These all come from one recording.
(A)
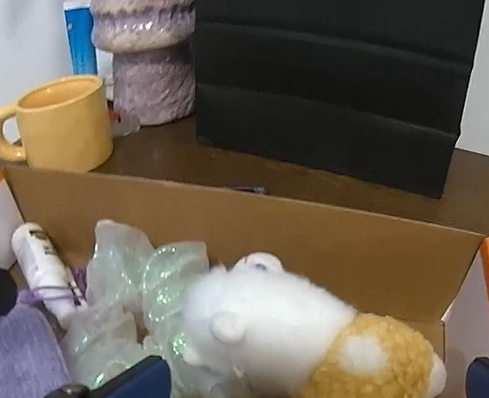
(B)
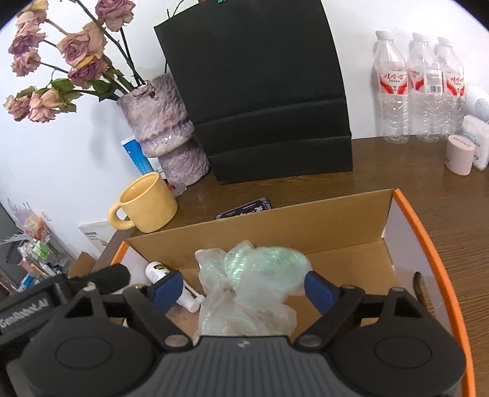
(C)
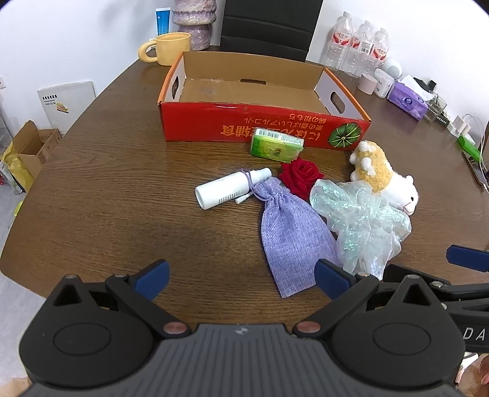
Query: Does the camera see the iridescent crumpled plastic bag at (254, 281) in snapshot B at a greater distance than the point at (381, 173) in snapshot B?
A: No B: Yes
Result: A
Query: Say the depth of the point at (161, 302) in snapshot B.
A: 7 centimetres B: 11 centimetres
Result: B
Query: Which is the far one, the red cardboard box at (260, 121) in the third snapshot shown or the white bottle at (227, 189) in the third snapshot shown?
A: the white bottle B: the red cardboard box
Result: B
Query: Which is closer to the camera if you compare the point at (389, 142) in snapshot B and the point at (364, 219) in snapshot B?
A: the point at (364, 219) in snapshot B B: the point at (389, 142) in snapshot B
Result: A
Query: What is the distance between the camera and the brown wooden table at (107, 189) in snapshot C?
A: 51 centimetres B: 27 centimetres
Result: B
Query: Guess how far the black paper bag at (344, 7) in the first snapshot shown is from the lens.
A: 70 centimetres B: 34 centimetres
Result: B
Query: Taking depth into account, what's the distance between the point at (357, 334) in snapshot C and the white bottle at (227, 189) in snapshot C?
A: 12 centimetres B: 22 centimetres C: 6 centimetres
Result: B
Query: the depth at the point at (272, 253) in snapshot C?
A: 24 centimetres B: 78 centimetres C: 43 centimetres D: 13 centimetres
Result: A
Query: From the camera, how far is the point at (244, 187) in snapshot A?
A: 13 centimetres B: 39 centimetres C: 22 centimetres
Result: B
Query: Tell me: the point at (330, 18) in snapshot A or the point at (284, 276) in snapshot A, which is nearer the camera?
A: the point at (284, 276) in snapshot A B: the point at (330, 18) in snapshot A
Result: A
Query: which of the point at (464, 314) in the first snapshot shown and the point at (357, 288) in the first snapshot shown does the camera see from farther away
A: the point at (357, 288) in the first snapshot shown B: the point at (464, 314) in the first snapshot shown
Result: A
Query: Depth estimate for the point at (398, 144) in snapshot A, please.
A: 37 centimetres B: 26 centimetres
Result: A
